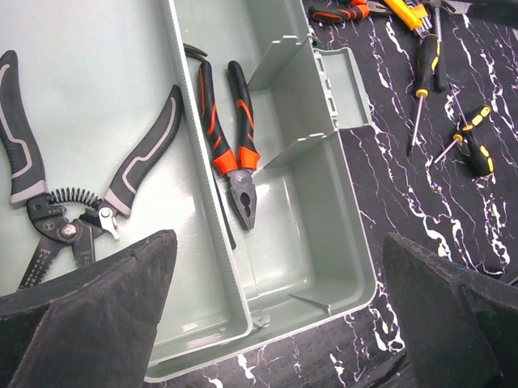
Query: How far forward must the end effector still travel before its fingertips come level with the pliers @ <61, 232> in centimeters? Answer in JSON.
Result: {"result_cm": 4.0}
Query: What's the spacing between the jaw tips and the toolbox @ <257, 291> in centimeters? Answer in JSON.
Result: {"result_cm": 25.1}
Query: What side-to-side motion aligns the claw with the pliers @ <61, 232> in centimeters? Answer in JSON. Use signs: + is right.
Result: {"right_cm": -13.7}
